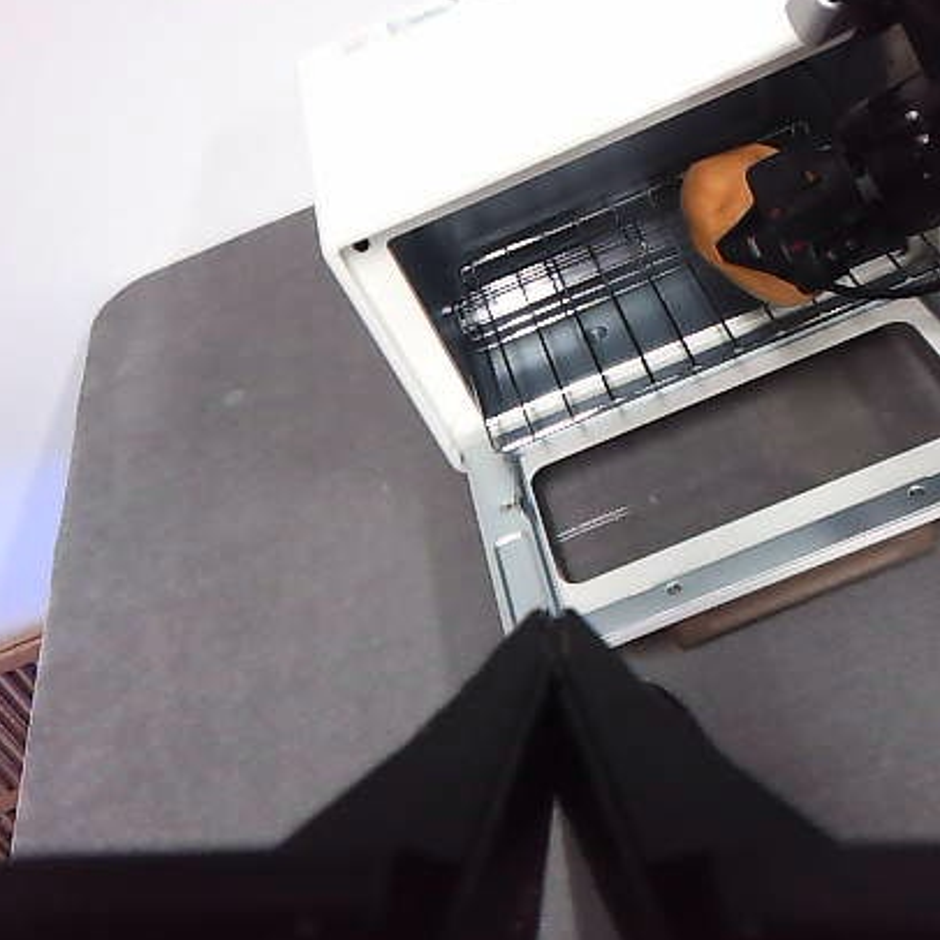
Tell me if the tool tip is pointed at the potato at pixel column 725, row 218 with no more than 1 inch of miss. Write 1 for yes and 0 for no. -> 0
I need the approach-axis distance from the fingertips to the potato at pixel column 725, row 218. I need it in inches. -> 16.8 inches.
